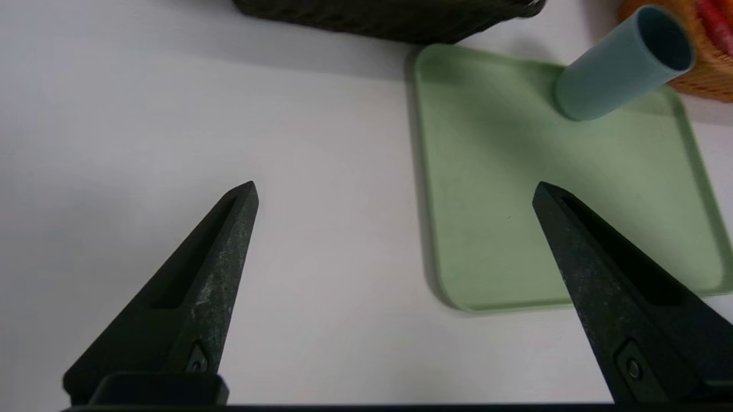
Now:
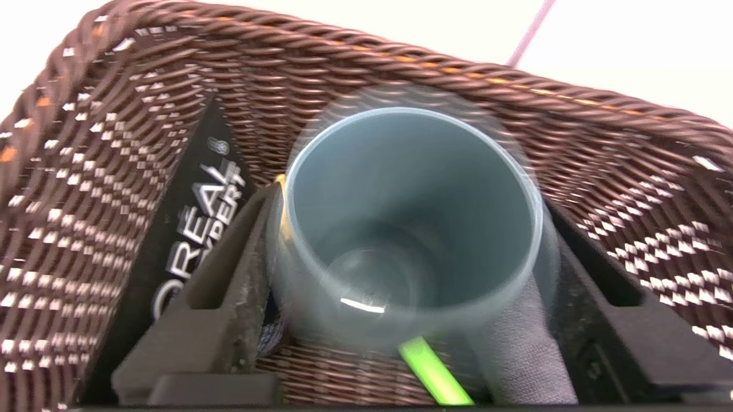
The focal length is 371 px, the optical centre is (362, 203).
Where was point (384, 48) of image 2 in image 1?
out of view
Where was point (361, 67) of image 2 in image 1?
out of view
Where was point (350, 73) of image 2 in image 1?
out of view
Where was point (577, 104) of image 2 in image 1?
out of view
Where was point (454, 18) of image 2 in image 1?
out of view
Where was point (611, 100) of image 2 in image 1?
out of view
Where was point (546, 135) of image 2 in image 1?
out of view
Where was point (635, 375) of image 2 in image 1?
on the gripper
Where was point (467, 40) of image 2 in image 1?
out of view
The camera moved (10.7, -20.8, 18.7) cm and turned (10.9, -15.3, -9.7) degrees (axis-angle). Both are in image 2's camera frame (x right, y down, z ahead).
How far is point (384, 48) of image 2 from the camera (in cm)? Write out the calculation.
In image 1: out of view, so can't triangulate
Depth by eye: about 15.7 cm
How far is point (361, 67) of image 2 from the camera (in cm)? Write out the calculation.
In image 1: out of view, so can't triangulate
Depth by eye: about 16.2 cm
